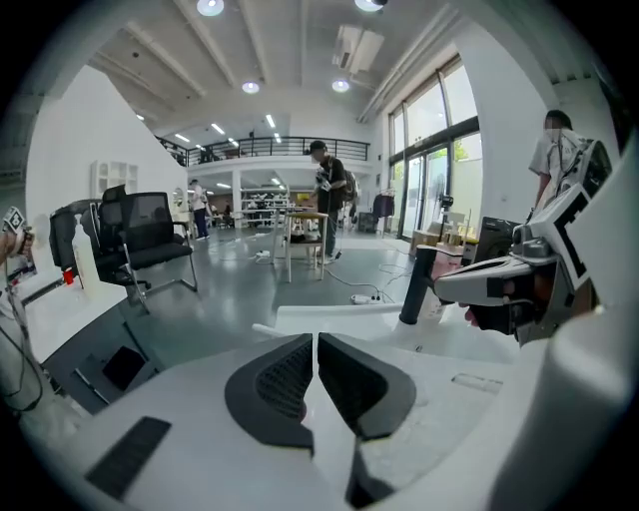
Q: From the viewpoint of this shot, is the point at (312,244) under 300 cm away? (Y/N)
A: Y
Q: How far is the point at (379,194) from where the picture was taken? Report lengths in centimeters.
A: 432
Q: What's the camera's distance to the point at (401,199)? Report lengths in centimeters.
A: 398
